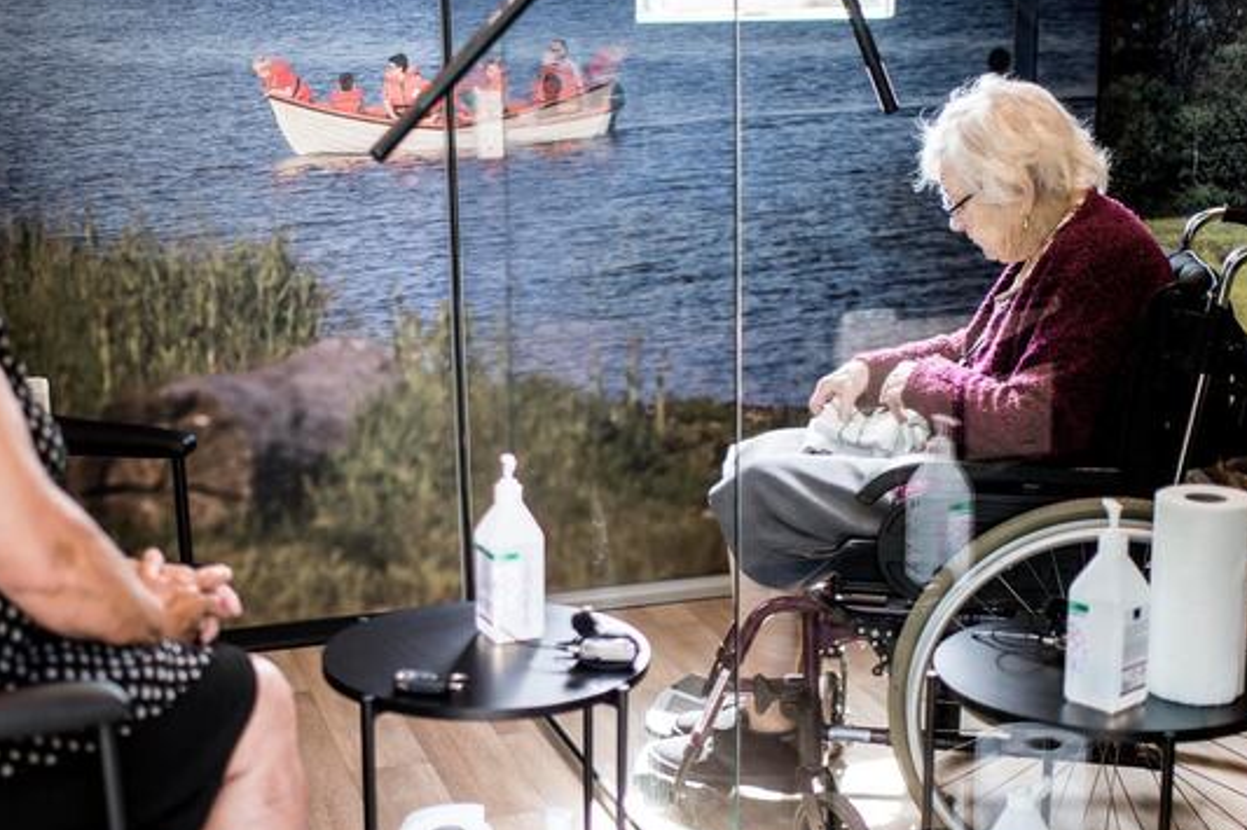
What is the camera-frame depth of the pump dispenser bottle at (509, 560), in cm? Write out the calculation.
Edge pixels: (509, 453), (509, 643)
True size across the view ≈ 24.4 cm
Size in pixels = 643 − 453 = 190 px
Focal length ≈ 1730 px
Distance = focal length × true size ÷ size in pixels = 1730 × 24.4 ÷ 190 = 222.2 cm
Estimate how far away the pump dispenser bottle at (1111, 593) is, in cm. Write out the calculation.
Edge pixels: (1108, 499), (1105, 714)
True size across the view ≈ 23.3 cm
Size in pixels = √((1108 − 1105)² + (714 − 499)²) = 215 px
Distance = focal length × true size ÷ size in pixels = 1730 × 23.3 ÷ 215 = 187.5 cm
